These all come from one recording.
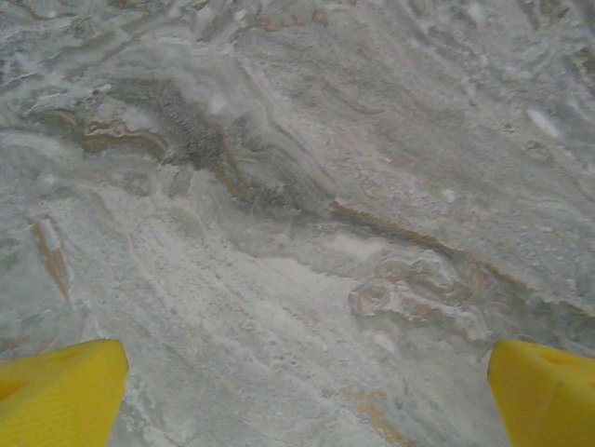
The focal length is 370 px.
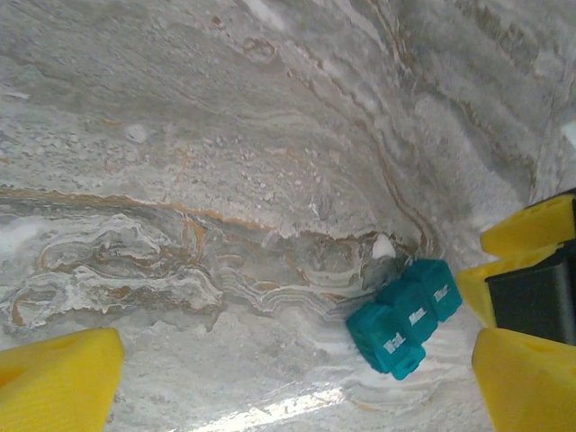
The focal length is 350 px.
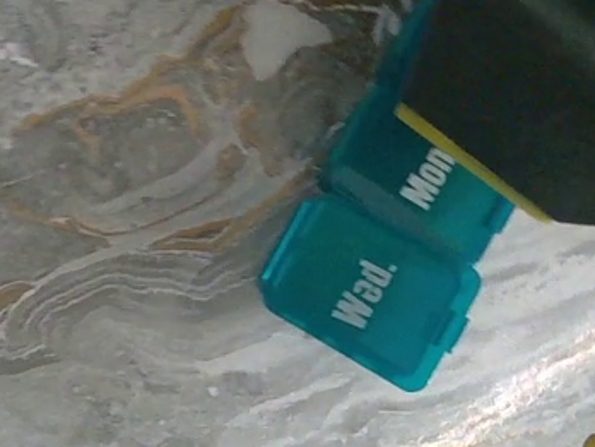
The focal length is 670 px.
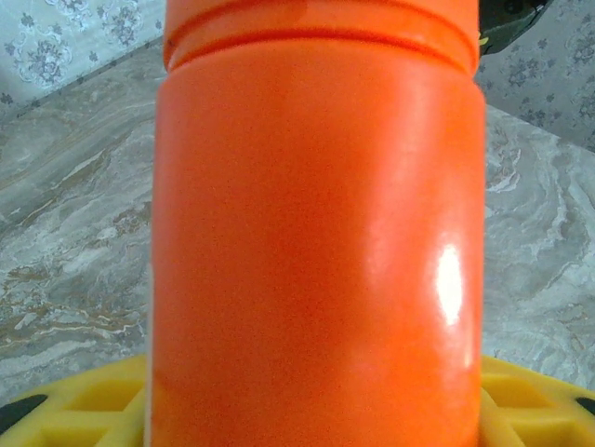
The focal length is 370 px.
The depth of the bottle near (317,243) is 2 in.
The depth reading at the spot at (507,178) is 18 in.
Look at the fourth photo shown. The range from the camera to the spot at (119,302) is 12 in.
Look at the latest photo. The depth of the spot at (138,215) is 14 in.
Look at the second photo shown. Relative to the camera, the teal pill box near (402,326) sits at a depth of 9 in.
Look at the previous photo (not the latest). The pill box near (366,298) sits 6 in from the camera.
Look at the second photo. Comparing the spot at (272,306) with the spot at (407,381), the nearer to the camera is the spot at (272,306).
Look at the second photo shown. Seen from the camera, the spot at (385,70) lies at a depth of 11 in.
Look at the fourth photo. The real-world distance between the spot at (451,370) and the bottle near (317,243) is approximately 1 in.
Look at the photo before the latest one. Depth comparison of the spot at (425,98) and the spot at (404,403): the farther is the spot at (404,403).
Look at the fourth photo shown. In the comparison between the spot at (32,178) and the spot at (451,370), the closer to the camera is the spot at (451,370).
